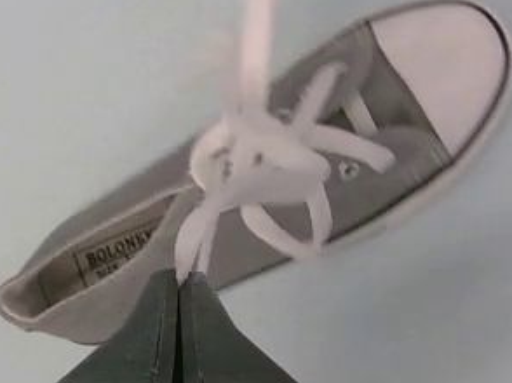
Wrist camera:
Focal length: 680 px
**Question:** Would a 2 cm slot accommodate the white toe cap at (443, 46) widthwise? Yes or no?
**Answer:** No

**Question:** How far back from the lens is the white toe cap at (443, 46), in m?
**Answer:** Maybe 0.300 m.

